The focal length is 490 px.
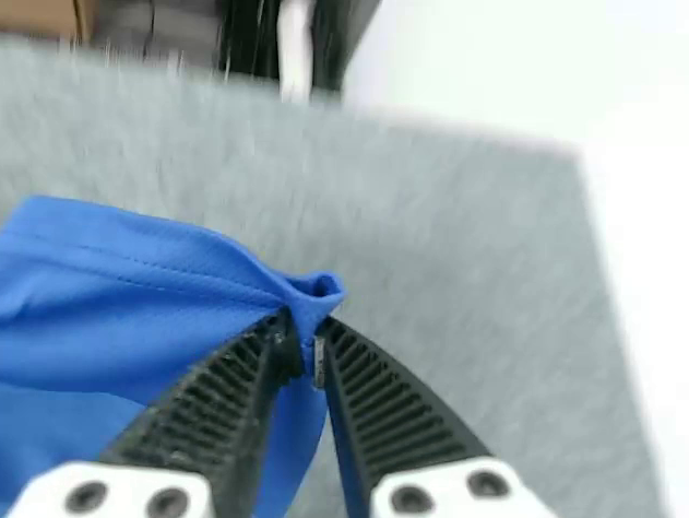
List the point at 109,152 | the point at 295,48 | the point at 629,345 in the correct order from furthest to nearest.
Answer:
the point at 295,48
the point at 629,345
the point at 109,152

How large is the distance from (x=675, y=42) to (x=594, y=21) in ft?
0.321

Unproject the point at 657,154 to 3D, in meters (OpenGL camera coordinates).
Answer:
(0.282, 0.094, -0.452)

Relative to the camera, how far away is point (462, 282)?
401 millimetres

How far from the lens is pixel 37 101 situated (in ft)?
1.121

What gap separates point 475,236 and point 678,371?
20.0cm

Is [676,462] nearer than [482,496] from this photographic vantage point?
No

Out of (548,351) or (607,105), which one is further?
(607,105)

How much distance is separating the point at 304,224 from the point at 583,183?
282mm

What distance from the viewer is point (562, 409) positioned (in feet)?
1.276

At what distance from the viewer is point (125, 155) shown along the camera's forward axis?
348 millimetres

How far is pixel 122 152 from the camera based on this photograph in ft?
1.143

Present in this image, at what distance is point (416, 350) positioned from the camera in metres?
0.370

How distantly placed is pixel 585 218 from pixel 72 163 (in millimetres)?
428

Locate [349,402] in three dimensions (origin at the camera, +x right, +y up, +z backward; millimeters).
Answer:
(1, -28, -99)

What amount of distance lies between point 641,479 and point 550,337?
125 millimetres

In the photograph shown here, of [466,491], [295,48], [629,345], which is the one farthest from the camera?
[295,48]

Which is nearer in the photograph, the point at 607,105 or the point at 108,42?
the point at 607,105

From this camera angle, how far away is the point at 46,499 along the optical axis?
2.76 inches

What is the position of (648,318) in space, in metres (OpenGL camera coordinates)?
(0.262, -0.051, -0.435)

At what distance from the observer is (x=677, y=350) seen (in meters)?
0.419

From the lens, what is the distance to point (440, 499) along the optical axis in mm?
73

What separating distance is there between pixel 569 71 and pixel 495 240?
251mm
